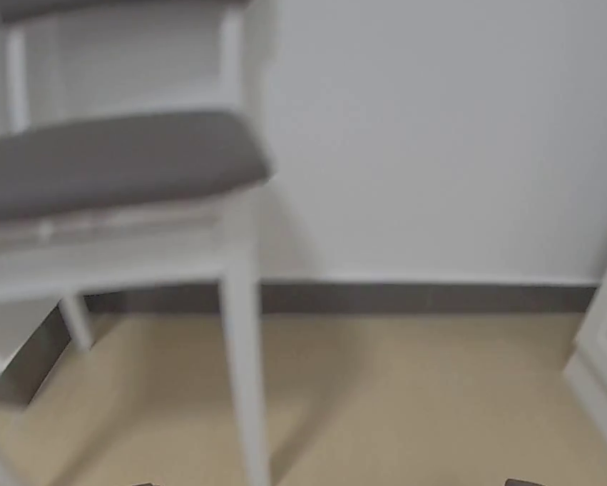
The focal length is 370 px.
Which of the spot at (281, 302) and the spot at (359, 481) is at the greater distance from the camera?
The spot at (281, 302)
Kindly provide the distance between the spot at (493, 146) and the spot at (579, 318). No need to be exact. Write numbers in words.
Fifty-five centimetres
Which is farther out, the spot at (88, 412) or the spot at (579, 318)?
The spot at (579, 318)
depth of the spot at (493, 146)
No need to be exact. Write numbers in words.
Sixty-six centimetres
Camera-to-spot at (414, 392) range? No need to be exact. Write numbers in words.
Sixty-one centimetres
